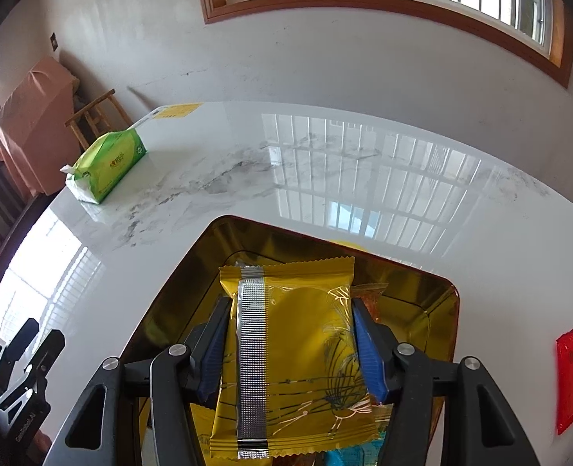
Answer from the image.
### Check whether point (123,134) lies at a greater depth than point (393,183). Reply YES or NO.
YES.

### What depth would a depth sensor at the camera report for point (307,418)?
6.7 cm.

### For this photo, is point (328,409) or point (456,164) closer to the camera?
Point (328,409).

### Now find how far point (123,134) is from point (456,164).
51.8 cm.

